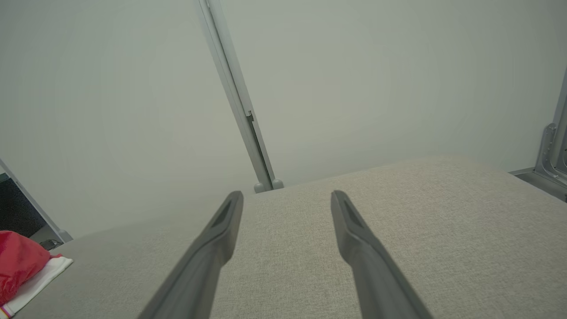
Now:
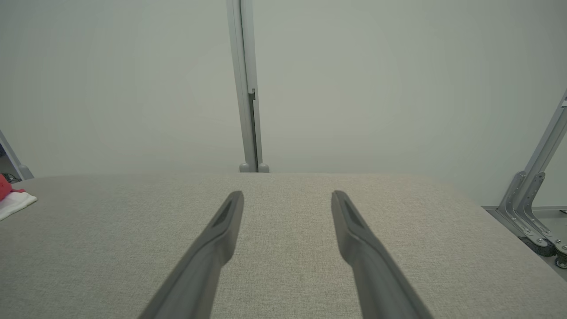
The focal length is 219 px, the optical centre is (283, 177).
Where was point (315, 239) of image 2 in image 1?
[335, 248]
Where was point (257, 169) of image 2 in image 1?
[271, 186]
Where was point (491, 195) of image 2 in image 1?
[523, 157]
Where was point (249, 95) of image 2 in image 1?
[247, 117]
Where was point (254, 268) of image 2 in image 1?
[277, 292]
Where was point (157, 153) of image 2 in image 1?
[176, 192]
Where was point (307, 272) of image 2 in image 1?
[331, 286]
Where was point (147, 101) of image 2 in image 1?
[157, 146]
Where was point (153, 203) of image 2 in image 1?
[175, 243]
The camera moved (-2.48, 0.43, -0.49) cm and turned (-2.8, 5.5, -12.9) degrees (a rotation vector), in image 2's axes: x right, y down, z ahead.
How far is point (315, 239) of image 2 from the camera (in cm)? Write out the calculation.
Match in image 1: (335, 248)
Lens distortion: small
With the camera's turn undone = (335, 248) rotated by (2.8, -5.5, 12.9) degrees = (297, 243)
Shift in x = 297 - 315 = -18 px
Pixels from centre = 297 - 283 = 14 px
Depth = (focal length × move right - pixels from centre × move ahead) / shift = (219 × (-2.48) - 14 × (-0.49)) / (-18) = (-543.12 - (-6.86)) / (-18) = -536.26 / (-18) = 29.8 cm
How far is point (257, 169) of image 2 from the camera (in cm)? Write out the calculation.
Match in image 1: (271, 186)
Lens distortion: small
With the camera's turn undone = (271, 186) rotated by (2.8, -5.5, 12.9) degrees = (249, 170)
Shift in x = 249 - 257 = -8 px, too small to triangulate
Depth ≈ 86.4 cm
